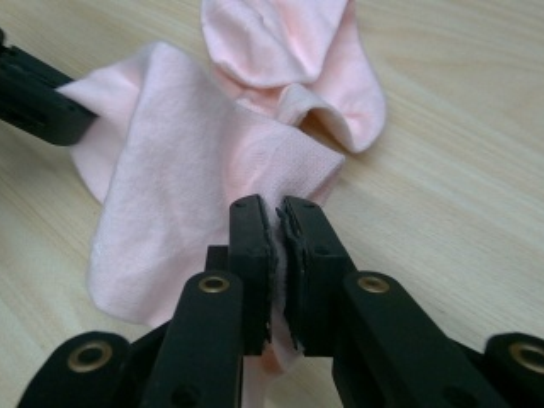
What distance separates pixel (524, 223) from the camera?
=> About 15.1 centimeters
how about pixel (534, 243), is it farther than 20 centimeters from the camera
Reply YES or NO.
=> NO
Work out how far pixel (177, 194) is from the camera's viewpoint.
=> About 10.1 centimeters
